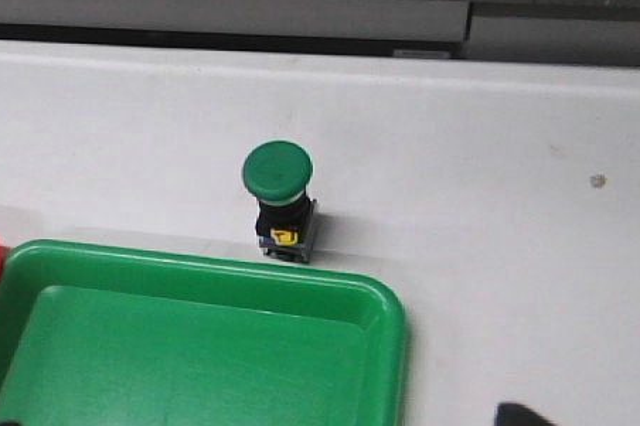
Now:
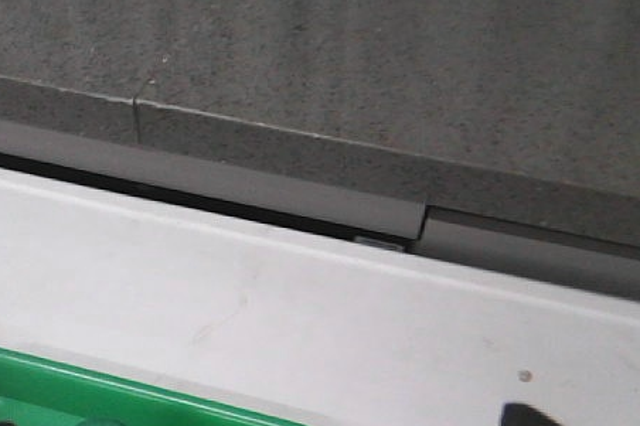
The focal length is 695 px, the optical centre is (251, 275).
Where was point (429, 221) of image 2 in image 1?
[475, 19]
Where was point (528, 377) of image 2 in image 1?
[602, 181]
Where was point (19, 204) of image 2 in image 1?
[30, 79]
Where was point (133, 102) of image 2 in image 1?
out of view
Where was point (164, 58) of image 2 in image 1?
out of view
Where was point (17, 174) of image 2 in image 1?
[21, 45]
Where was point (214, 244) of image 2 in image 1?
[241, 88]
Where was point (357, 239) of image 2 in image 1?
[396, 54]
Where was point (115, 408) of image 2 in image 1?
[170, 285]
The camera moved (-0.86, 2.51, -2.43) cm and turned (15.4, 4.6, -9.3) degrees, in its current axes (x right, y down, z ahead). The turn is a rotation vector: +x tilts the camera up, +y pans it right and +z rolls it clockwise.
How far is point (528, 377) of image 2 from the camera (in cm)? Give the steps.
Match in image 1: (602, 181)
Lens distortion: small
Corrected for the turn = (602, 181) rotated by (-15.4, -4.6, 9.3) degrees = (533, 421)
Parallax in y = 421 - 377 = 44 px
Pixels from centre = 421 - 275 = 146 px
Depth = (focal length × move down - pixels from centre × move ahead) / parallax = (695 × 2.51 - 146 × (-2.43)) / 44 = (1744.45 - (-354.78)) / 44 = 2099.23 / 44 = 47.7 cm
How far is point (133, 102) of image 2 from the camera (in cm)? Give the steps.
Match in image 1: out of view, so can't triangulate
Estimated depth ≈ 51.0 cm
